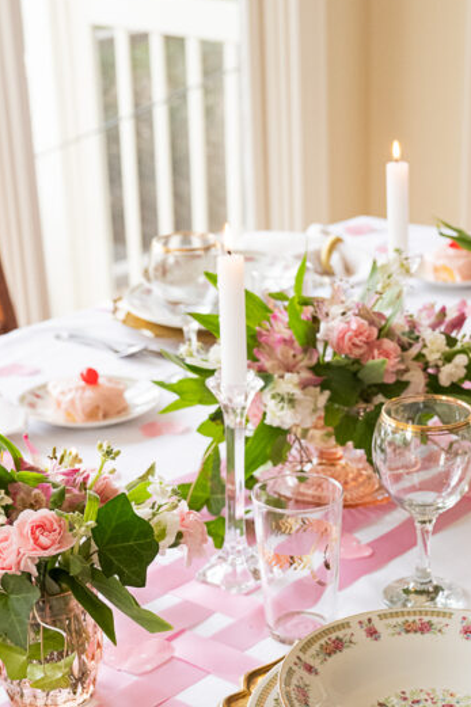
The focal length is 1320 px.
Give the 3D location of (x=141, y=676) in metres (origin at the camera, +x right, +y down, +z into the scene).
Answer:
(-0.07, 0.25, 1.00)

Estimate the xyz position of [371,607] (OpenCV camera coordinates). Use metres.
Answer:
(0.11, 0.21, 1.09)

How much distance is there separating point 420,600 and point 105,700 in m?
0.28

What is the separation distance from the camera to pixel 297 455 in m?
1.27

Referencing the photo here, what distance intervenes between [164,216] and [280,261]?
185 centimetres

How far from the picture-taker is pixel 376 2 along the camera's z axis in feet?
11.0

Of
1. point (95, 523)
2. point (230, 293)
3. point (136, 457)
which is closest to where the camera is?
point (95, 523)

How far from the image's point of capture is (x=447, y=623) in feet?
3.15

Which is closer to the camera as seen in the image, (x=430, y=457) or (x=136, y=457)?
(x=430, y=457)

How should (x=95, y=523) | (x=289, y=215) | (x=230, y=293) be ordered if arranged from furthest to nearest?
(x=289, y=215), (x=230, y=293), (x=95, y=523)

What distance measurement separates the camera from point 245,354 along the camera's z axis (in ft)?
3.73

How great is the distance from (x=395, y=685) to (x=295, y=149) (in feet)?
8.00

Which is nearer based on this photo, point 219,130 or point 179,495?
point 179,495

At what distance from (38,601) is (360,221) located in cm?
137

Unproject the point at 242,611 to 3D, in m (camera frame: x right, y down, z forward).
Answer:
(0.01, 0.22, 1.10)

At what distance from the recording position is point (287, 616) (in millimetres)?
1040

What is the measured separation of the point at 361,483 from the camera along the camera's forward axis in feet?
4.27

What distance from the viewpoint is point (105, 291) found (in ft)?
11.9

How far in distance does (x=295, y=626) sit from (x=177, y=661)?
98mm

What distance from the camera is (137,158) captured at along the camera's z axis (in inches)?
141

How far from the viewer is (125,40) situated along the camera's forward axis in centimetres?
341

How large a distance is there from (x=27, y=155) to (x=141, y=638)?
6.17 feet

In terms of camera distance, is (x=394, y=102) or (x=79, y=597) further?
(x=394, y=102)
